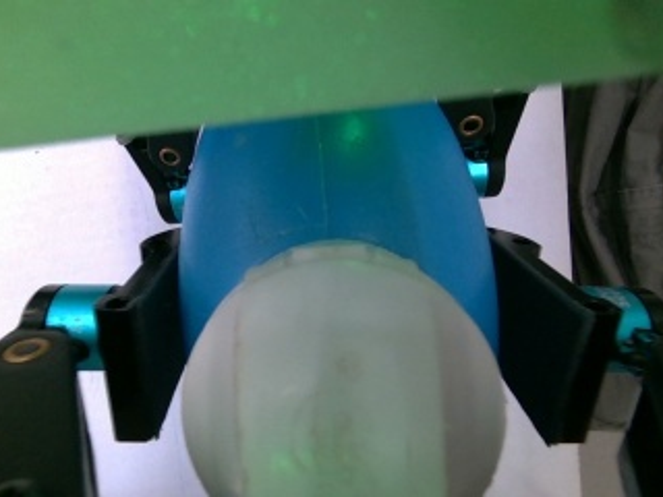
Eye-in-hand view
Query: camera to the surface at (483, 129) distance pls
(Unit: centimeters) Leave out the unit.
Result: 10.8
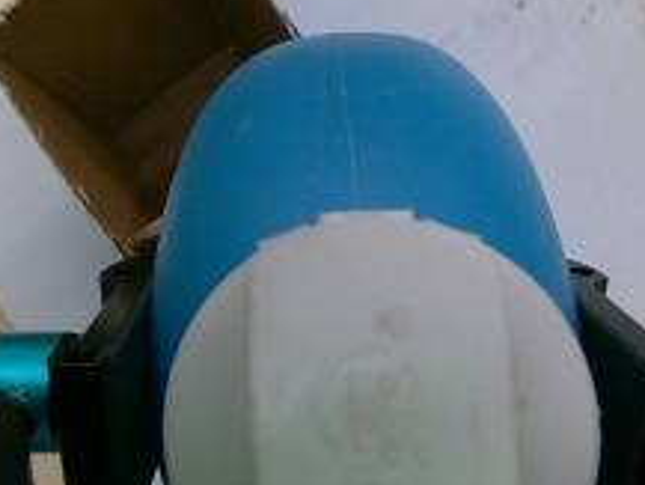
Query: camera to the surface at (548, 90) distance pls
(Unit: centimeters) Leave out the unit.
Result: 40.2
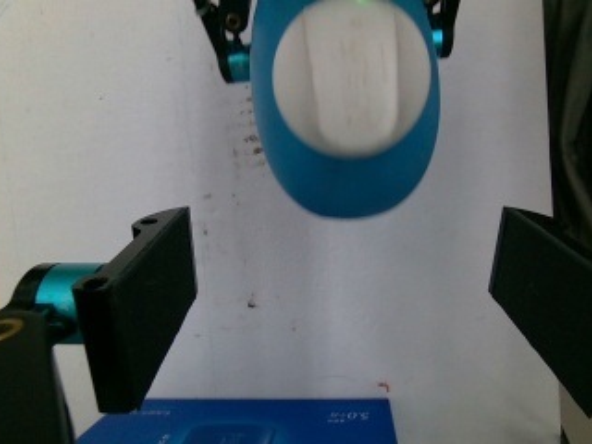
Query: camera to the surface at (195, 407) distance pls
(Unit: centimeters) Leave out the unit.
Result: 35.3
